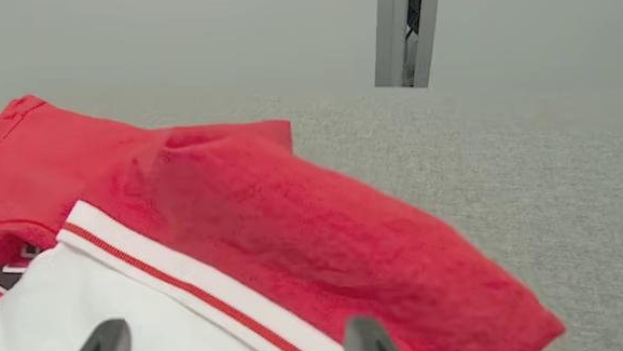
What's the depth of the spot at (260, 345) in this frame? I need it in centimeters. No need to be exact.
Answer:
16 centimeters
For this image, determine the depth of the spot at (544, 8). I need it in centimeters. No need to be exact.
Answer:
66 centimeters
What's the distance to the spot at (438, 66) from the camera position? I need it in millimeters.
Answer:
705 millimeters
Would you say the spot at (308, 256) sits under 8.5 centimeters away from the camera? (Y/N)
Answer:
N
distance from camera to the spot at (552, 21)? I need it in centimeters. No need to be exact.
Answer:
66 centimeters
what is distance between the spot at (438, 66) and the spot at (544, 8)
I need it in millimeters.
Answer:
120 millimeters
